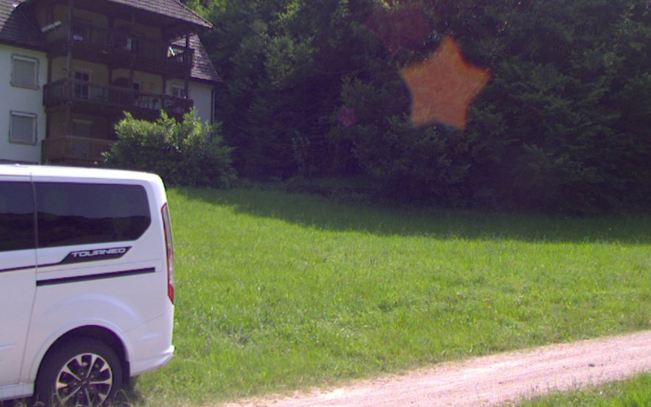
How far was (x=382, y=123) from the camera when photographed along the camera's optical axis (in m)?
35.1

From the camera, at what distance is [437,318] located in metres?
10.3

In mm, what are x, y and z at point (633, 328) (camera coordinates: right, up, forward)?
(4283, -1688, 10843)

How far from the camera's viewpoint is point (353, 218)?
92.2 ft

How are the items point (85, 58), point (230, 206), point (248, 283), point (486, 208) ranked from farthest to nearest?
point (85, 58)
point (486, 208)
point (230, 206)
point (248, 283)

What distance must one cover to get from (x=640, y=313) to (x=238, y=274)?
6.68m

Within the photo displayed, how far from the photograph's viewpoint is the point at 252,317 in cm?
979

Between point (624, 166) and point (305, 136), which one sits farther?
point (305, 136)

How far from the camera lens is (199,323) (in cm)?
912

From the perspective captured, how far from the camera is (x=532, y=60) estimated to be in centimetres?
3183

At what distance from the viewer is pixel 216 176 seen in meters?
34.9

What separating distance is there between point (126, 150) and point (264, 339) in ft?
91.2

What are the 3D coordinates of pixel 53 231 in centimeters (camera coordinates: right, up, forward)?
(-211, -21, 580)

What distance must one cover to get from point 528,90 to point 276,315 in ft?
74.9

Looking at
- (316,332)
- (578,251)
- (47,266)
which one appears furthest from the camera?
(578,251)

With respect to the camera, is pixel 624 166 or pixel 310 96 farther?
pixel 310 96

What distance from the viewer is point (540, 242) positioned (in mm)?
25185

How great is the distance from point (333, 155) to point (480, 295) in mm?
28146

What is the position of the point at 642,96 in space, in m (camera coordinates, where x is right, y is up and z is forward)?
(12.75, 4.17, 31.55)

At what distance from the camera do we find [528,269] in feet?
51.6

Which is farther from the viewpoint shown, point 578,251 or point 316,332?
point 578,251

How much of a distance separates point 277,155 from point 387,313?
31.9 metres

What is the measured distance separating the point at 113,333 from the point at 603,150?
28.4 metres
